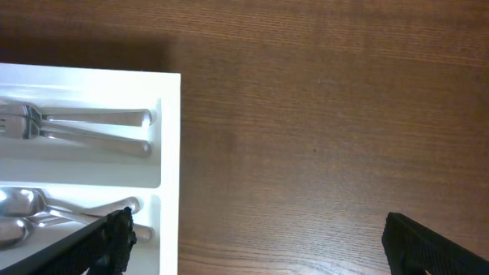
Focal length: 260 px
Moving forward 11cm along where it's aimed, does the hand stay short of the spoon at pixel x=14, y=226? yep
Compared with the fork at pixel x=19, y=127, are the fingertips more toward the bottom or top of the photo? bottom
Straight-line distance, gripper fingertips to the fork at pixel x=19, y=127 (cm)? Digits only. 33.9
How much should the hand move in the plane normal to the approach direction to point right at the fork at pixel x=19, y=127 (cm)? left: 27.2 and down: 5.2
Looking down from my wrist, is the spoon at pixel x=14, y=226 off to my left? yep
